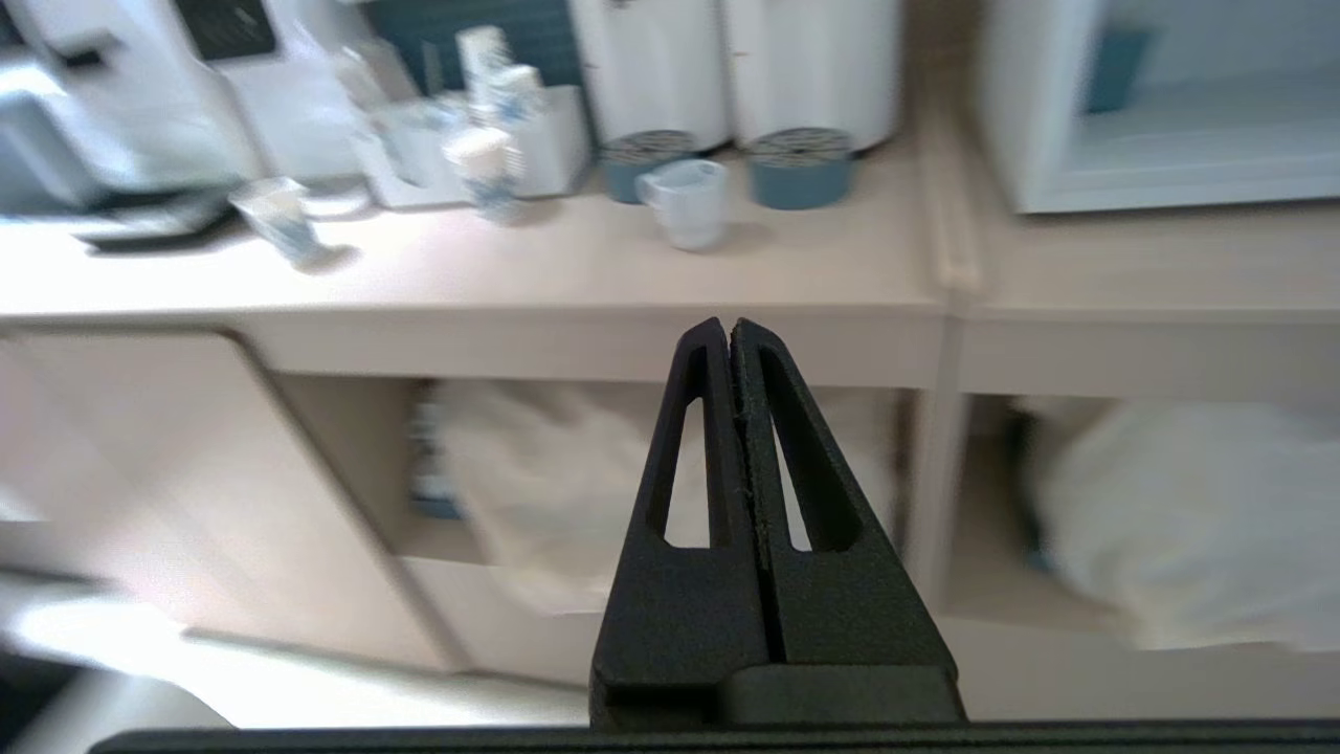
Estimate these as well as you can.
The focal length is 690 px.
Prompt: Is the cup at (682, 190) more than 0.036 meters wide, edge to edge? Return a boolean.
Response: true

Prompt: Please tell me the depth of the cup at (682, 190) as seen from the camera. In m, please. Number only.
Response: 0.68

